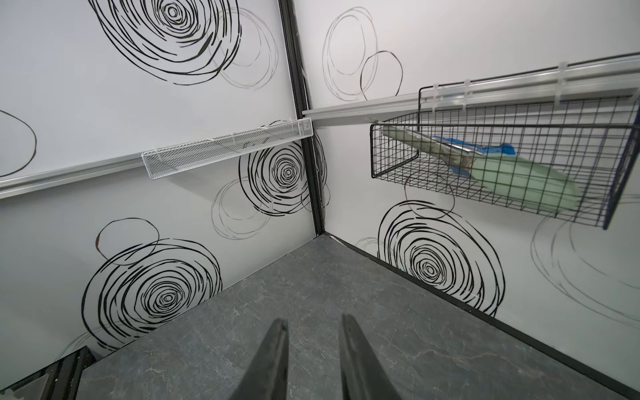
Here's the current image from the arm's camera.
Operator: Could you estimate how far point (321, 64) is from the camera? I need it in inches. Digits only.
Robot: 26.5
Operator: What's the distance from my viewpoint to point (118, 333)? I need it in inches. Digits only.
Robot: 23.1
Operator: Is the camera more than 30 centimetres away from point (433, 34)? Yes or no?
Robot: Yes.
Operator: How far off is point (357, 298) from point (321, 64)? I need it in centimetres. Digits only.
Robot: 62.9
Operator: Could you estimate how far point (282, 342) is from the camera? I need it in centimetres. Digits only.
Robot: 8.0
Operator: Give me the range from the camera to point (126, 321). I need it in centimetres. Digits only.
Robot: 59.2
